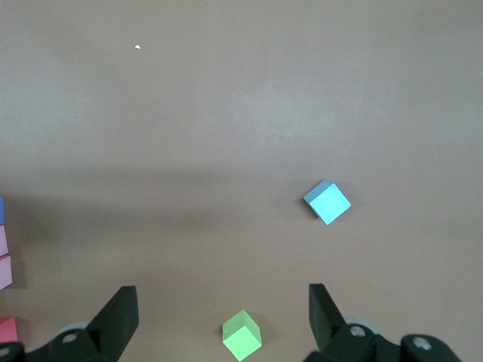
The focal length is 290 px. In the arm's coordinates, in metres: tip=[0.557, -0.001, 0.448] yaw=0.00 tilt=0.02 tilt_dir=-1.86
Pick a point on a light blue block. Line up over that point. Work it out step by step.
Light blue block: pixel (326, 199)
Spot straight below the gripper: (237, 181)
Offset right in the image ≈ 0.171 m
Offset up in the image ≈ -0.029 m
Image right, in the arm's axes = (cos(yaw), sin(yaw)) = (cos(0.00), sin(0.00)) = (1.000, 0.000)
Image up, in the arm's axes = (-sin(yaw), cos(yaw)) = (0.000, 1.000)
Move = offset right · image right + offset up · image up = 0.171 · (1.000, 0.000) + (-0.029) · (0.000, 1.000) = (0.171, -0.029) m
New position = tip + move = (0.557, -0.001) + (0.171, -0.029) = (0.728, -0.030) m
Length of the move = √(0.171² + (-0.029)²) = 0.173 m
Lined up to begin with (within 0.02 m)? 0.173 ≥ 0.02, so no
